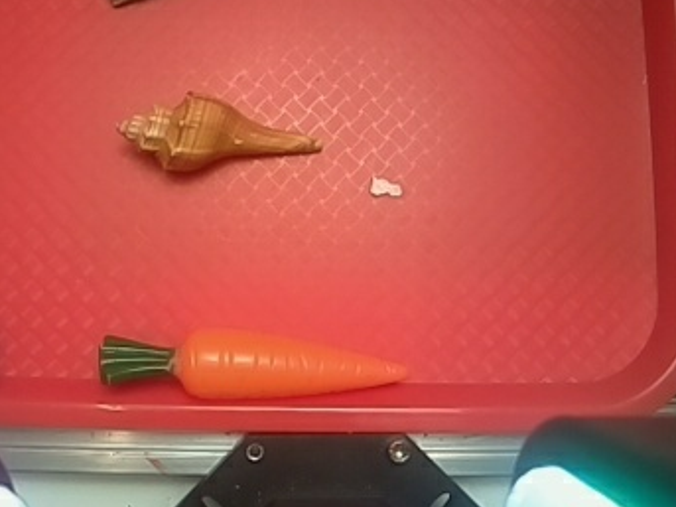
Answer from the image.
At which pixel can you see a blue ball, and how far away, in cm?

Can't see any blue ball

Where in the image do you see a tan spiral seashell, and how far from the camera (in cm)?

207,133, 26.5 cm

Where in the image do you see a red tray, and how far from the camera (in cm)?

635,54, 31.7 cm

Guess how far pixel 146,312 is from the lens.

27.5 cm

